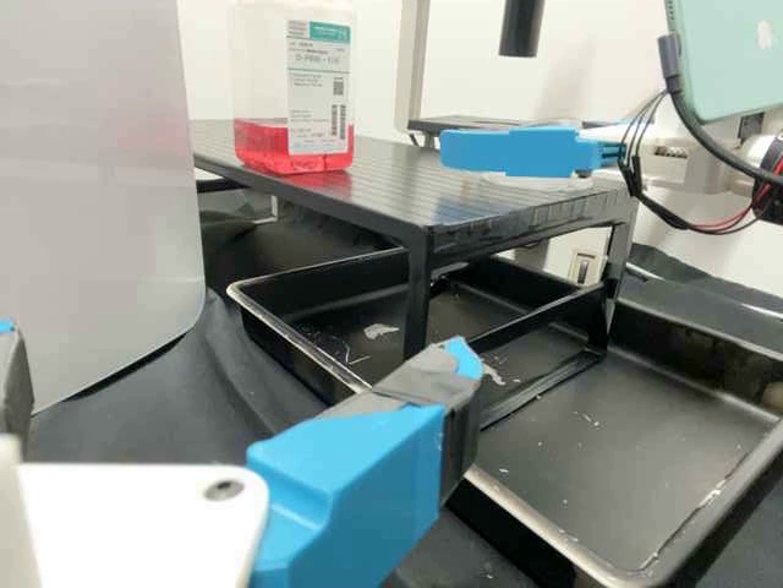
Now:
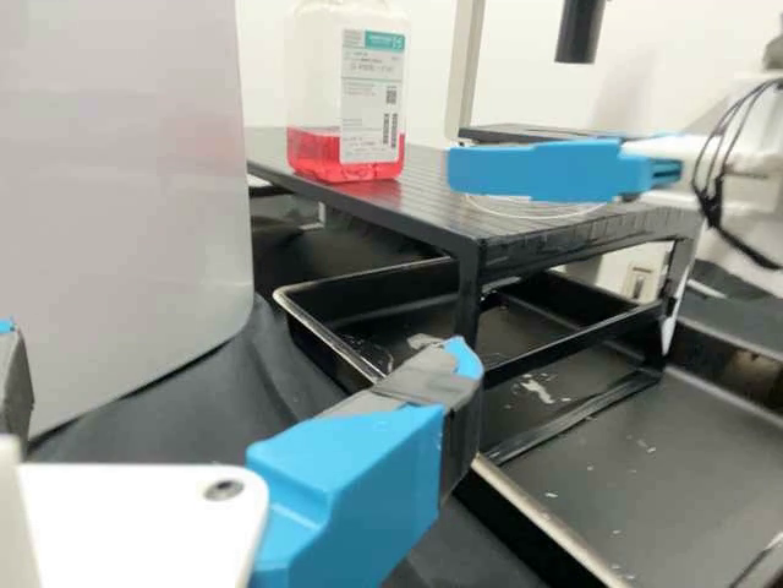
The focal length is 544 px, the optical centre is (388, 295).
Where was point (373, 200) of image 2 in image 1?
[324, 191]
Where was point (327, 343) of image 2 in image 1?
[283, 336]
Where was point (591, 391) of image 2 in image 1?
[540, 371]
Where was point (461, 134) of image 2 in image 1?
[411, 126]
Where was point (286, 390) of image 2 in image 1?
[243, 384]
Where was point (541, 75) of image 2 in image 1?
[487, 69]
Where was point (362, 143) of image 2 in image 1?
[311, 135]
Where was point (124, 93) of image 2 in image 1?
[60, 85]
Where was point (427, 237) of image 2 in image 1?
[378, 226]
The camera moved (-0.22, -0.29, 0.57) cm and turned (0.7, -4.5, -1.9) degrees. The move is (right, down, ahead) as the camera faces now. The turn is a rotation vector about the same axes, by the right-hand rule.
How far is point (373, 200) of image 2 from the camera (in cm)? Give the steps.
In image 1: (324, 191)
Lens distortion: small
Corrected for the turn = (324, 191) rotated by (-0.7, 4.5, 1.9) degrees = (370, 197)
Disparity in x = 370 - 373 = -3 px, too small to triangulate
Depth by eye: about 34.9 cm
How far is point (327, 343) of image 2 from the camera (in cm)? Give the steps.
In image 1: (283, 336)
Lens distortion: small
Corrected for the turn = (283, 336) rotated by (-0.7, 4.5, 1.9) degrees = (325, 339)
Disparity in y = 339 - 343 = -4 px, too small to triangulate
Depth by eye: about 41.4 cm
